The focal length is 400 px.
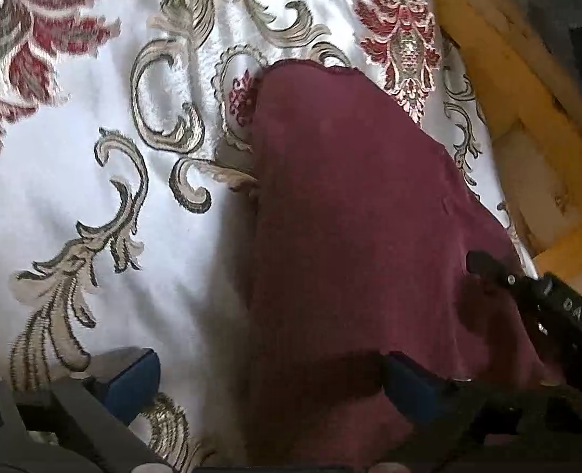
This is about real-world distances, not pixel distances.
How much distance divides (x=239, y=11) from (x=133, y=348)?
253 millimetres

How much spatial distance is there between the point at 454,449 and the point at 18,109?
0.728 ft

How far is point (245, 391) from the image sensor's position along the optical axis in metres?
0.183

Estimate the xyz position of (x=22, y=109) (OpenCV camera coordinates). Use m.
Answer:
(-0.134, -0.067, 0.166)

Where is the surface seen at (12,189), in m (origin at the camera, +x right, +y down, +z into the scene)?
(-0.126, -0.023, 0.153)

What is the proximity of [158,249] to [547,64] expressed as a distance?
1.641 feet

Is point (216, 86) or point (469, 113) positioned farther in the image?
point (469, 113)

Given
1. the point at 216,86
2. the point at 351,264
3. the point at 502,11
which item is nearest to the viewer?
the point at 351,264

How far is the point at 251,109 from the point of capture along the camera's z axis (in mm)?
272

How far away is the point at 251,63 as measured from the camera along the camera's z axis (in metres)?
0.277

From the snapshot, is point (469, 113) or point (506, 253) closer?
point (506, 253)

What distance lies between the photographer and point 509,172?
465 mm

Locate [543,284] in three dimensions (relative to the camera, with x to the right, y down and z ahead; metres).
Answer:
(0.160, 0.028, 0.220)

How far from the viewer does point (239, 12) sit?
0.909 feet

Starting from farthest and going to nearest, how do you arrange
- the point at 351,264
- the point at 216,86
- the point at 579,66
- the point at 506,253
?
the point at 579,66 > the point at 506,253 > the point at 216,86 > the point at 351,264

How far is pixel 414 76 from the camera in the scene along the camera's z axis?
391mm

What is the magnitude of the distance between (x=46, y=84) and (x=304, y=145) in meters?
0.150

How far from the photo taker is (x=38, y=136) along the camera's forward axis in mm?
171

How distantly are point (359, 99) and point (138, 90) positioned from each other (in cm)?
15.6

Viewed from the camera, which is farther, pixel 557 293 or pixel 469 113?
pixel 469 113

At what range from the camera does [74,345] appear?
141 millimetres

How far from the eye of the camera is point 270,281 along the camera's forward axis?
18.6cm

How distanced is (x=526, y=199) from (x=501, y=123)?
0.099 metres
